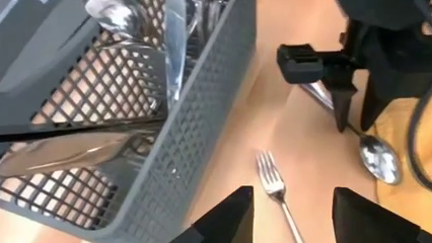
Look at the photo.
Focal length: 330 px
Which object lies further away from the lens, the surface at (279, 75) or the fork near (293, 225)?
surface at (279, 75)
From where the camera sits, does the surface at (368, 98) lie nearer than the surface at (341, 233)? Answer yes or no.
no
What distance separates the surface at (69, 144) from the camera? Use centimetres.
23.6
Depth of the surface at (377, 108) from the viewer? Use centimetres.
32.8
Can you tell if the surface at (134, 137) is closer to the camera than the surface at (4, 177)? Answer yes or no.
no
